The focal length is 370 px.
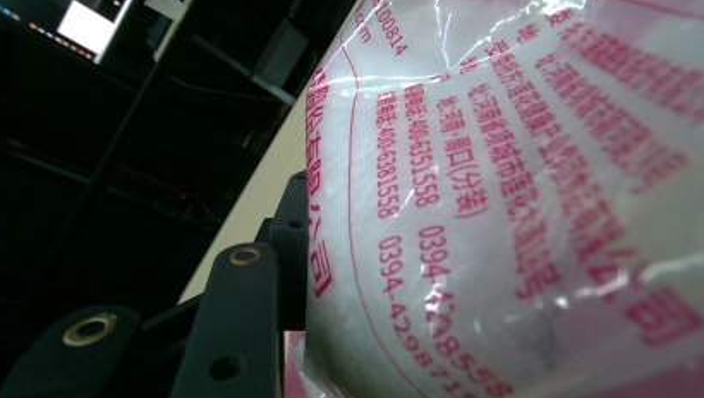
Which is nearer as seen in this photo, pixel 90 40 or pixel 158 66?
pixel 158 66

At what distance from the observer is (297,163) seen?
0.42 m

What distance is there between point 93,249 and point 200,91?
0.79 meters

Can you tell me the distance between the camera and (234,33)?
6.242 ft

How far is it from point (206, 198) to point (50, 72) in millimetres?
811

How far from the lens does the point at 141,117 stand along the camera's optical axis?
3.738 ft

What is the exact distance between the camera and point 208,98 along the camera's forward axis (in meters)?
1.72

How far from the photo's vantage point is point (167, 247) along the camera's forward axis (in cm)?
138.5

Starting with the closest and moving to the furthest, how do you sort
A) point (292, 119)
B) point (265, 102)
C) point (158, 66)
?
point (292, 119) < point (158, 66) < point (265, 102)

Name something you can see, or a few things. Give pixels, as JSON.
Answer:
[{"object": "bag", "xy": [524, 199]}]

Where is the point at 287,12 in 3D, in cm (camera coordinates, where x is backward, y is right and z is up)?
(-130.1, -22.5, 65.2)

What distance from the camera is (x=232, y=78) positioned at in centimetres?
168.7

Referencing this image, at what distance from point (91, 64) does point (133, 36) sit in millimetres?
206

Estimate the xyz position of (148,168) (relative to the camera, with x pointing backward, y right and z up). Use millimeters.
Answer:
(-1776, -967, 143)

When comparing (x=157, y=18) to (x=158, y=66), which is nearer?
(x=158, y=66)

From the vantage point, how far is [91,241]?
1294mm

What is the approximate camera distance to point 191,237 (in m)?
1.43

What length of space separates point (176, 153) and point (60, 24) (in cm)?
62.6
